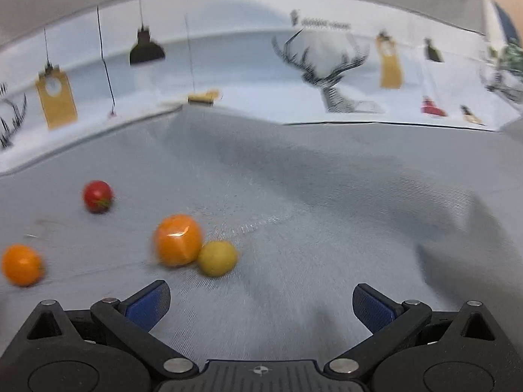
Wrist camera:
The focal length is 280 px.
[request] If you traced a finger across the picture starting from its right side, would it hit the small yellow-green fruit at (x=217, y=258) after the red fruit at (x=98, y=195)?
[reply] No.
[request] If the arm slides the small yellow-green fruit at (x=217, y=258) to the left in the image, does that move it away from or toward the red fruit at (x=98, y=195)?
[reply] Toward.
